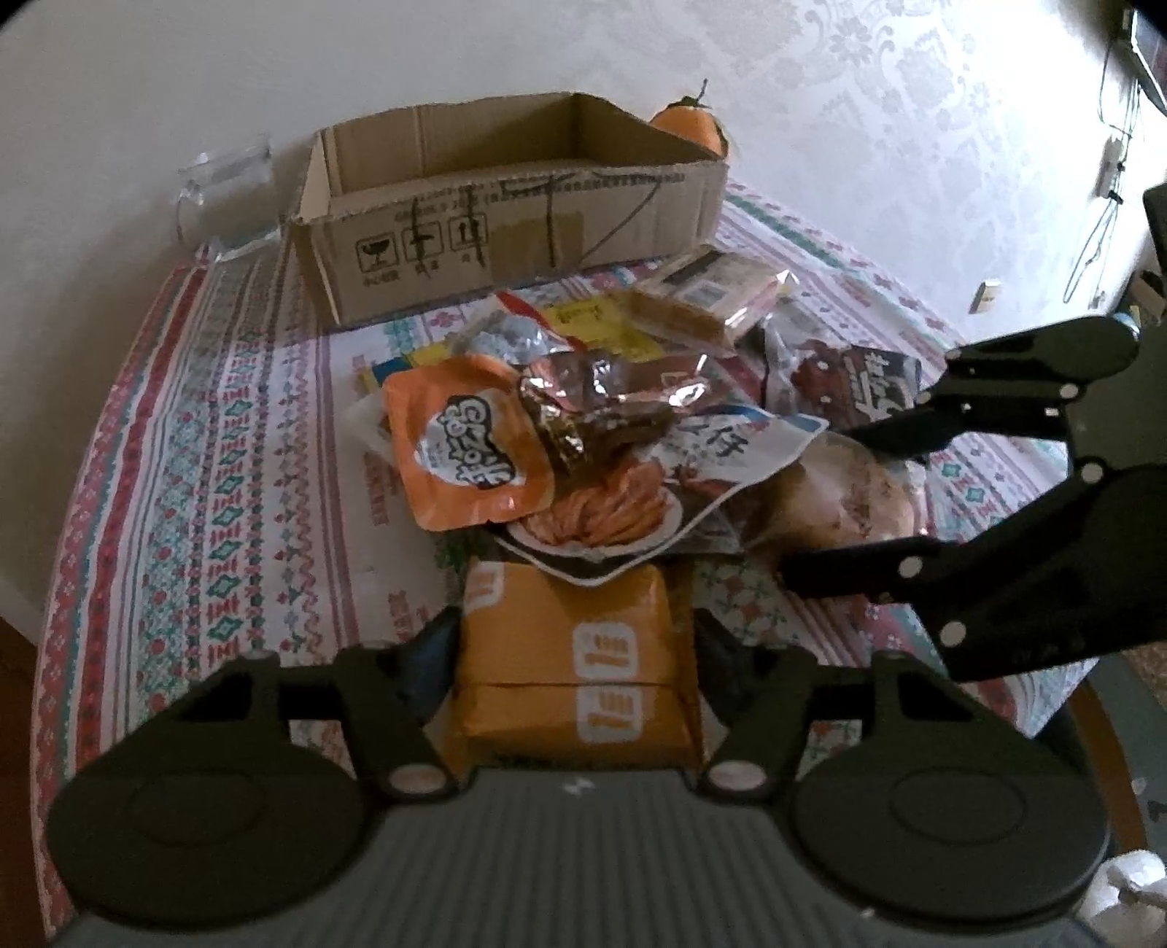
The estimated width of the orange snack packet @ (472, 459) is 5 centimetres.
Between the orange snack packet @ (472, 459) and the cardboard box @ (419, 206), the lens is nearest to the orange snack packet.
The vector from the cardboard box @ (419, 206) to the orange snack packet @ (472, 459) has a length of 15 centimetres.
